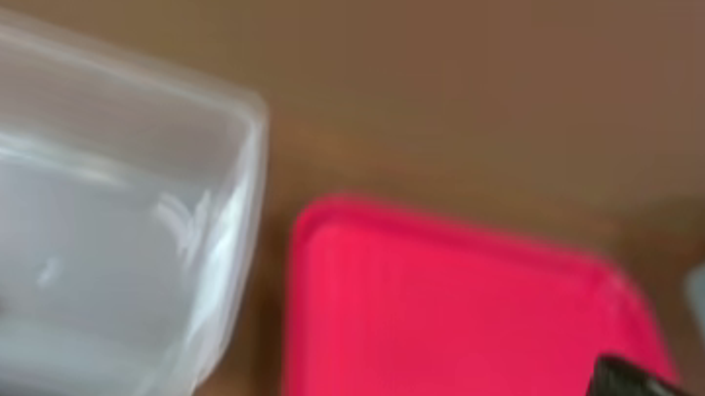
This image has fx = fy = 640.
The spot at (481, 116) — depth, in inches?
Depth: 21.4 in.
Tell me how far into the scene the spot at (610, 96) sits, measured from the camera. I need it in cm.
Roughly 52.8 cm.
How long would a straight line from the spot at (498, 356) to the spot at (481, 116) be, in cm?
Approximately 19.6 cm.
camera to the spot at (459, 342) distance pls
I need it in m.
The depth is 0.464 m.
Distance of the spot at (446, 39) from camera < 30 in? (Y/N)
Y
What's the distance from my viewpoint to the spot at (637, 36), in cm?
Its depth is about 48.4 cm.
